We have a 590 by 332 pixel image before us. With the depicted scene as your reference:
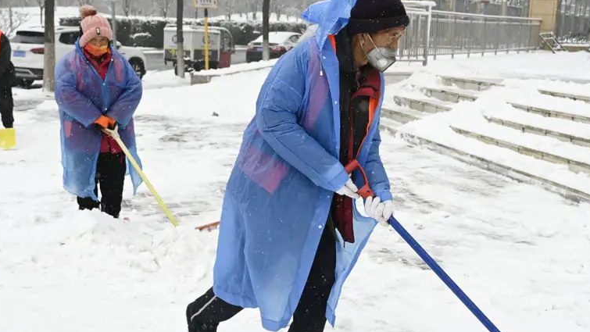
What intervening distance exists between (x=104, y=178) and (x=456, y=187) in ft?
12.6

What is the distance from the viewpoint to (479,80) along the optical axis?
10549 mm

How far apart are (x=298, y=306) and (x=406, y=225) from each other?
3084mm

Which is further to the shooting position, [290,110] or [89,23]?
[89,23]

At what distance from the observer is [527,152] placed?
8228mm

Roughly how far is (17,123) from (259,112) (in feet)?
31.7

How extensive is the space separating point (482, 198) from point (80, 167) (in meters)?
3.97

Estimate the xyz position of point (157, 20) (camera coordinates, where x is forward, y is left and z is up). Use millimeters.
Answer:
(46472, 9128, 9627)

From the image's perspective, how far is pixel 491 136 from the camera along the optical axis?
8811mm

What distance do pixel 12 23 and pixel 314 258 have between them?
34229mm

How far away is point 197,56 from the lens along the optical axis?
2627 cm

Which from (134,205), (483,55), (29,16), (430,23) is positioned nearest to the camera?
(134,205)

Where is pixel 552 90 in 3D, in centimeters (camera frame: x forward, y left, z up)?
(900, -329, 96)

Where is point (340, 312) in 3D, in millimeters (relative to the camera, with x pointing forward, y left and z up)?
(4181, -273, -887)

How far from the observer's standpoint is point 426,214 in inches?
255

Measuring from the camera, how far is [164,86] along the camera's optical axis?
61.9 ft

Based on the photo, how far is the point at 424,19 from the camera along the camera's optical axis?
1393cm

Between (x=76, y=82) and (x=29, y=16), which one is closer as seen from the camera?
(x=76, y=82)

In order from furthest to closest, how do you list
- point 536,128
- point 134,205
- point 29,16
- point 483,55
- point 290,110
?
point 29,16 → point 483,55 → point 536,128 → point 134,205 → point 290,110

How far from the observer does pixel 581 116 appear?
319 inches

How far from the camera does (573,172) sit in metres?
7.44

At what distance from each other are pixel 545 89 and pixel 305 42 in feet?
22.9
